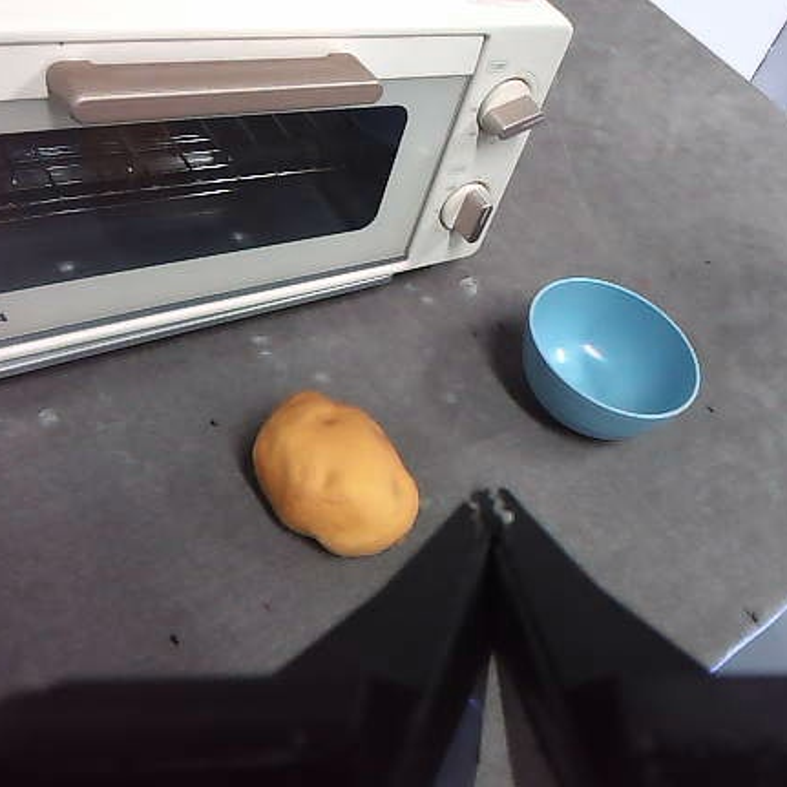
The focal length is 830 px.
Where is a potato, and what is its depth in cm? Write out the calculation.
Location: (335, 475)
Opposite edges: (284, 400), (379, 551)
Span in pixels = √((379 - 284)² + (551 - 400)²) = 178 px
Real span ≈ 9.0 cm
Distance = focal length · real span / span in pixels = 830 · 9.0 / 178 = 42.0 cm
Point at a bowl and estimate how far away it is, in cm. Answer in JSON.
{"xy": [608, 358], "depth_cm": 58.1}
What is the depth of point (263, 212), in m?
0.45
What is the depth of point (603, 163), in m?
0.80
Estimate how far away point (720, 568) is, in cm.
50.8
